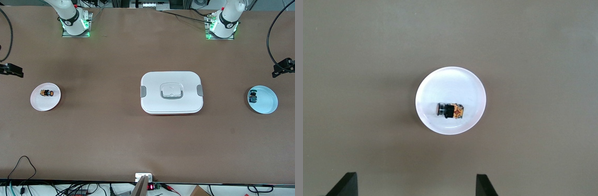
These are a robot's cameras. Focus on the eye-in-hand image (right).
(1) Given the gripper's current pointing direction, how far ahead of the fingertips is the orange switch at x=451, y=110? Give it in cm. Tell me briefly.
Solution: Estimated 35.8 centimetres.
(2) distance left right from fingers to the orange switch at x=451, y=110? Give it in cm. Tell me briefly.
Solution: Maybe 6.4 centimetres right.
